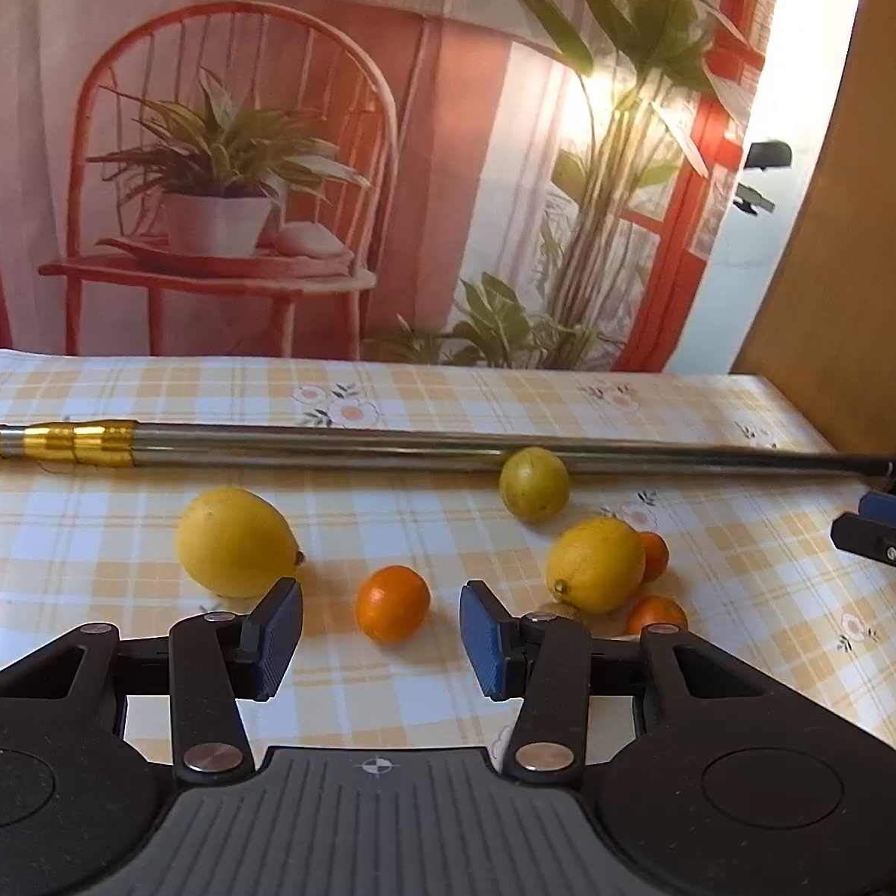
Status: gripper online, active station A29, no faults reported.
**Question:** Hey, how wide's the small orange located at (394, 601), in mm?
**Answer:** 40

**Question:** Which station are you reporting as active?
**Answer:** Station A29

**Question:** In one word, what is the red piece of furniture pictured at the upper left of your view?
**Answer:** Chair

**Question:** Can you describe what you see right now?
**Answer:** I see several citrus fruits and a long metal pole on a plaid-covered surface, with a backdrop showing a red chair and plants behind them and my gripper in the foreground.

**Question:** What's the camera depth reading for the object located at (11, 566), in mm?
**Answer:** 271

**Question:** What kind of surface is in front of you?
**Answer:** It is a flat surface covered with a white and yellow plaid cloth with a flower pattern.

